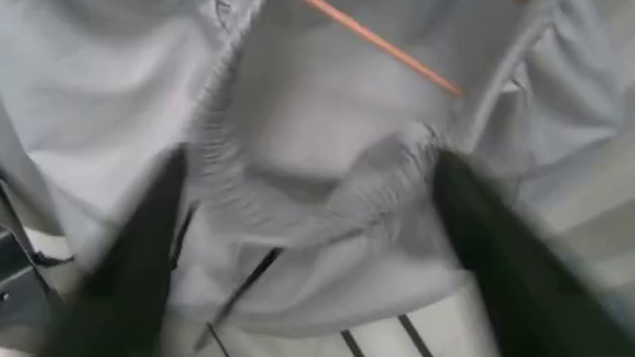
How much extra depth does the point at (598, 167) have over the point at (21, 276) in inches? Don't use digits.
Thirty-two inches
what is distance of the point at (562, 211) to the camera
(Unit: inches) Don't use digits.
Forty-six inches
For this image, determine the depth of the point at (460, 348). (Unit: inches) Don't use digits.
Forty-two inches
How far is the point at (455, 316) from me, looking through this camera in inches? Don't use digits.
Forty-three inches
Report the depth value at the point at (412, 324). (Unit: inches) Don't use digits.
Forty-one inches
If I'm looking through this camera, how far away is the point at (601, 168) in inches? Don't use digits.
Forty-three inches
